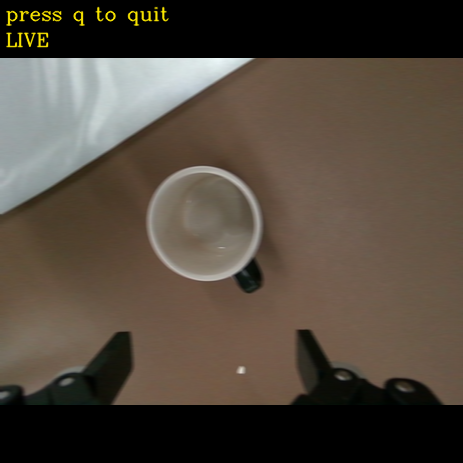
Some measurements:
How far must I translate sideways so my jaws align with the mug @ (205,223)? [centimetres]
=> Left 1.9 cm
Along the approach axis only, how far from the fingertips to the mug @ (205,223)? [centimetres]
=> Around 16.1 cm
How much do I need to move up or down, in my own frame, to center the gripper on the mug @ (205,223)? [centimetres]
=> Up 5.2 cm
